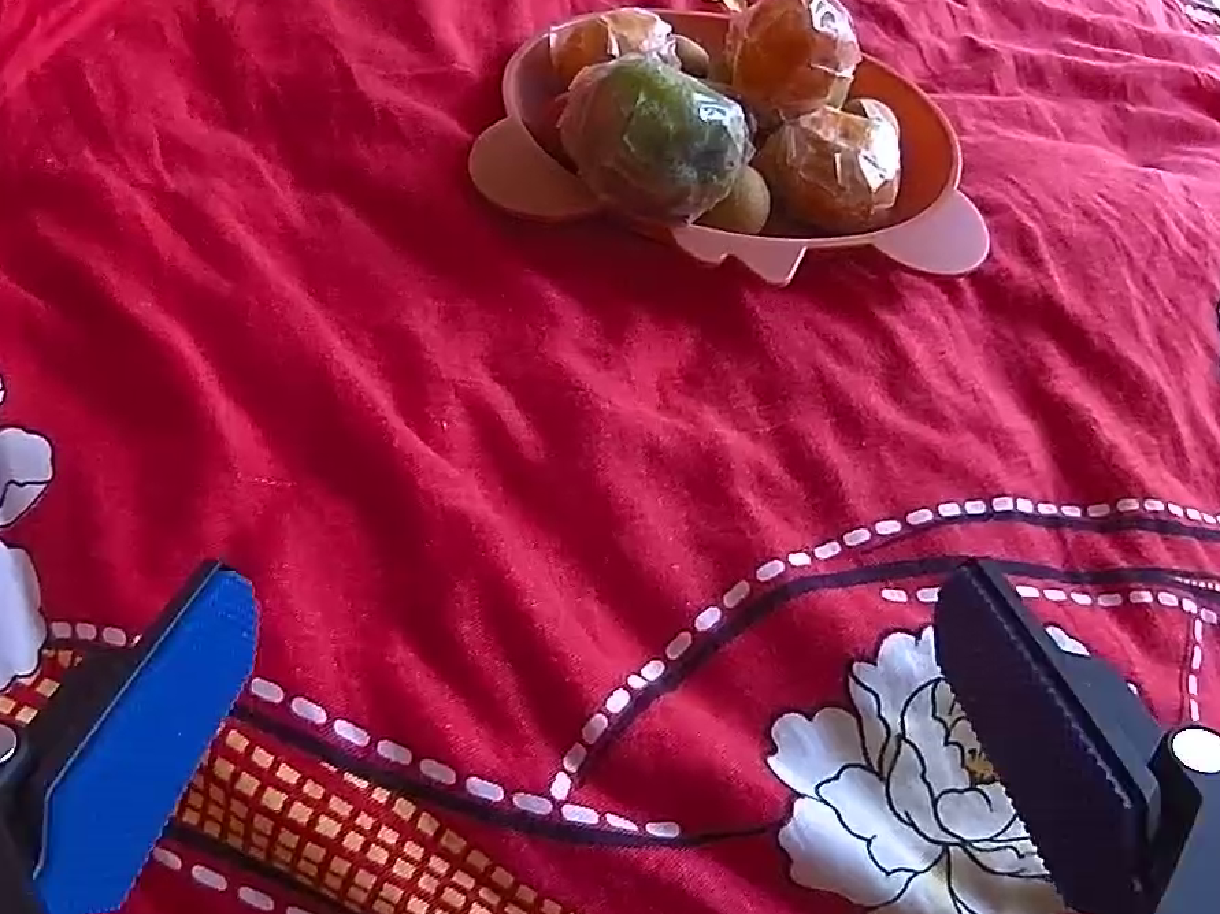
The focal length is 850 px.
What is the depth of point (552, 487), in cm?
19.0
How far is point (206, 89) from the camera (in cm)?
27.0
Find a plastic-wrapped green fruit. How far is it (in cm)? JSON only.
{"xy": [656, 144], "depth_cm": 21.6}
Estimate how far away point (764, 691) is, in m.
0.17
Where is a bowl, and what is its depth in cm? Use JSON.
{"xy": [519, 168], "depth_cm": 24.1}
